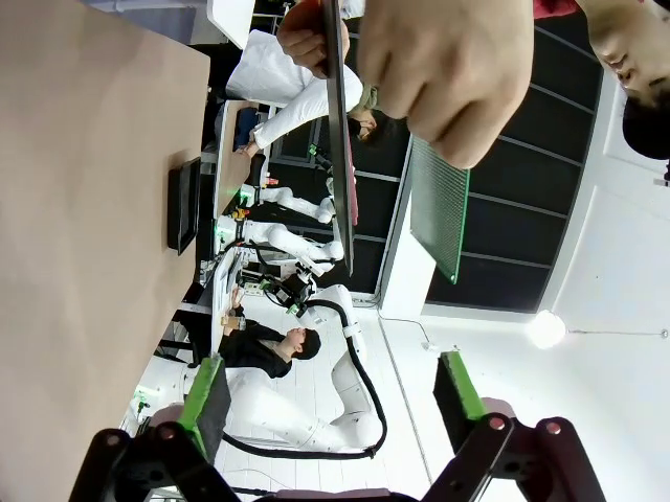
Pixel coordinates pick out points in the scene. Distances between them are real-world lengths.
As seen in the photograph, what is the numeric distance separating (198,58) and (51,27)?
0.52 meters

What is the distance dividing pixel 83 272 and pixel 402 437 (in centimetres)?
367.6

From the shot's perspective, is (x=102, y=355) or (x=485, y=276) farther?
(x=485, y=276)

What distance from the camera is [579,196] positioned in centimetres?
502.9

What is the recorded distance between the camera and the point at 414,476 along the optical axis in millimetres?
3028

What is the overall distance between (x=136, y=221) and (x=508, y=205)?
214.65 inches

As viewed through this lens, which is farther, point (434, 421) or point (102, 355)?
point (434, 421)

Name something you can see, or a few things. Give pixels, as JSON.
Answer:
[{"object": "PCB", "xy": [440, 209]}]

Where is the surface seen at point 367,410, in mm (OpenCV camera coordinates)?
(95, 439, 1022)

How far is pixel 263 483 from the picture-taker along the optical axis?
2.71 metres

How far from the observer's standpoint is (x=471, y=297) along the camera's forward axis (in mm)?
5799

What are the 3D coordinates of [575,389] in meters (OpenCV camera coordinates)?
(3.363, 1.860, 4.342)

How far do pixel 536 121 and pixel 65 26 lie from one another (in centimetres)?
559.6

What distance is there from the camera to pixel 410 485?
9.617ft

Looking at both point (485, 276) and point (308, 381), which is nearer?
point (308, 381)

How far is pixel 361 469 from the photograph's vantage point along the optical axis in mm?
3030

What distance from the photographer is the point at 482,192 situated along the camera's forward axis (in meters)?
5.04

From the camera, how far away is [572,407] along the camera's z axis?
13.152 feet
